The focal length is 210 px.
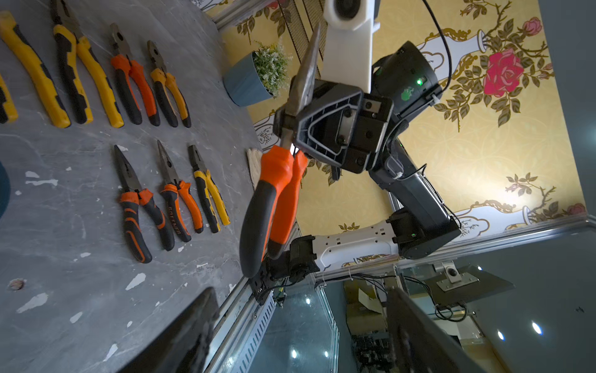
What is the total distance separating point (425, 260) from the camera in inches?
29.97

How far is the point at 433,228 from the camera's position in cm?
39.9

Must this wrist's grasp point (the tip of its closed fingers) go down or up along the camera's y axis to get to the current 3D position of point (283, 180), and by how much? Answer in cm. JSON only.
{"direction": "up", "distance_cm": 5.1}

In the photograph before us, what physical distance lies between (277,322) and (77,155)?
0.516 metres

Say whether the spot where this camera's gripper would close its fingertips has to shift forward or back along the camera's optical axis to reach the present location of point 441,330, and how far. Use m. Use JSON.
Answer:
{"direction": "back", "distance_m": 0.030}

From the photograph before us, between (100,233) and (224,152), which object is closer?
(100,233)

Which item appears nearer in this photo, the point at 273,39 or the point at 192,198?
the point at 192,198

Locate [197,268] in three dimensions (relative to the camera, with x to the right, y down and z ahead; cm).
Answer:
(-18.2, 14.7, 37.3)

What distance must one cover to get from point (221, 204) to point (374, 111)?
37.5 cm

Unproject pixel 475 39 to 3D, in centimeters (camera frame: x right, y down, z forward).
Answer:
(54.8, -41.2, 64.5)

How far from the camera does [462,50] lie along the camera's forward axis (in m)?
0.657

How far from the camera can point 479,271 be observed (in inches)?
28.12

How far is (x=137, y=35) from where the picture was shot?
40.1cm

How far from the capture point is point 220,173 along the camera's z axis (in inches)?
20.20

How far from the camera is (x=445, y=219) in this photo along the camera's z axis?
38.2 cm

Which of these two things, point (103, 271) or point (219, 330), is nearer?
point (103, 271)

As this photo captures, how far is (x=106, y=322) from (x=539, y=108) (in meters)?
1.106

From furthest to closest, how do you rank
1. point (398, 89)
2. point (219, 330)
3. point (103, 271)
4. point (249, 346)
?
point (249, 346) > point (219, 330) > point (103, 271) > point (398, 89)

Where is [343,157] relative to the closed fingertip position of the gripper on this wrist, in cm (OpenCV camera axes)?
(4.1, -7.1, 9.9)

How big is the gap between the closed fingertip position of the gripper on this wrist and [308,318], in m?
0.740

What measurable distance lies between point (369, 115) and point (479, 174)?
2.468 feet

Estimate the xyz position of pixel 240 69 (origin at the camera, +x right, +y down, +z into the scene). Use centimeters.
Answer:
(-17.8, -31.4, 63.1)

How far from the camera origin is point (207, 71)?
0.593 metres

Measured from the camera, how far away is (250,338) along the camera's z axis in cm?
43.3

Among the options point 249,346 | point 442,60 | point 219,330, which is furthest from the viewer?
point 442,60

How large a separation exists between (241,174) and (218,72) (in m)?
0.316

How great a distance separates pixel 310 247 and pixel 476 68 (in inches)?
28.99
